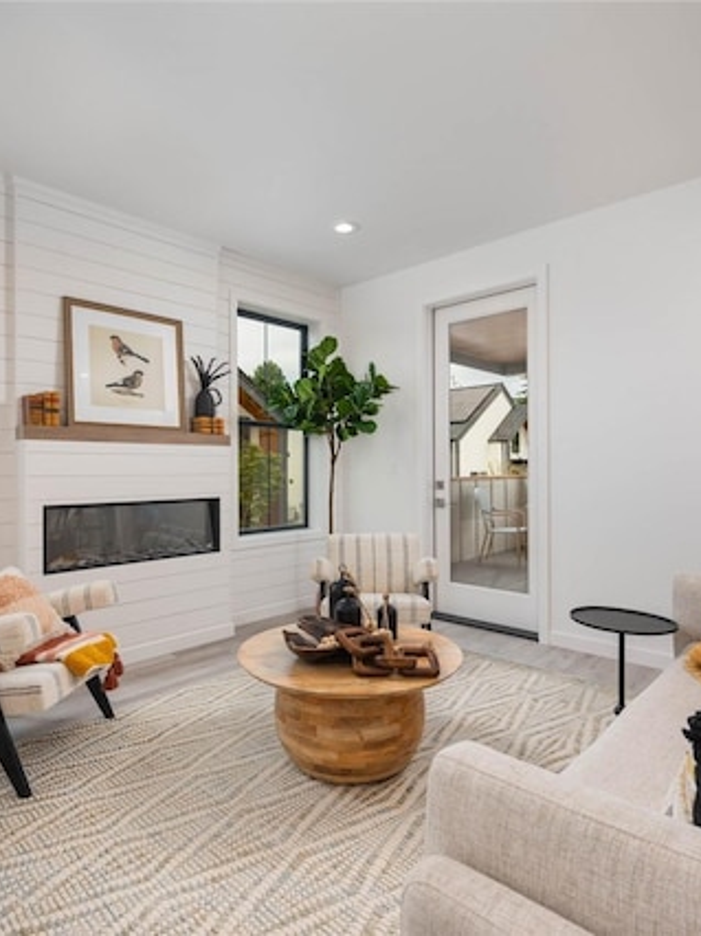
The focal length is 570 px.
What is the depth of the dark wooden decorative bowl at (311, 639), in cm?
221.7
